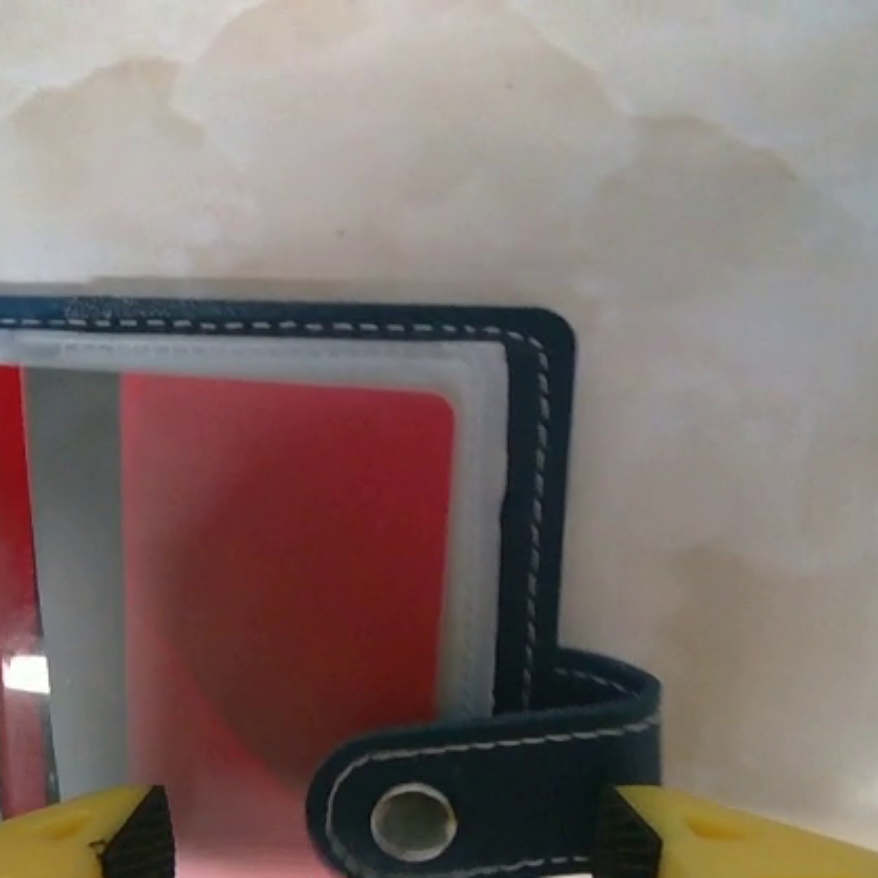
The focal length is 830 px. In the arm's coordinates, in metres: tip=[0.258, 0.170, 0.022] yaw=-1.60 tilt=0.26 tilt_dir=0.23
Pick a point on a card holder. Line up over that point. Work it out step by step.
Card holder: pixel (529, 714)
Going straight down, the gripper lands at: (387, 827)
Gap right in the picture ≈ 0.016 m
Gap up in the picture ≈ 0.011 m
Picture right, in the arm's axes = (cos(yaw), sin(yaw)) = (cos(-1.60), sin(-1.60)) = (-0.029, -1.000)
Picture up, in the arm's axes = (-sin(yaw), cos(yaw)) = (1.000, -0.029)
Move = gap right · picture right + gap up · picture up = 0.016 · (-0.029, -1.000) + 0.011 · (1.000, -0.029) = (0.011, -0.016) m
New position = tip + move = (0.258, 0.170) + (0.011, -0.016) = (0.269, 0.154) m
Length of the move = √(0.011² + (-0.016)²) = 0.019 m
Already lined up (within 0.02 m)? 0.019 < 0.02, so yes
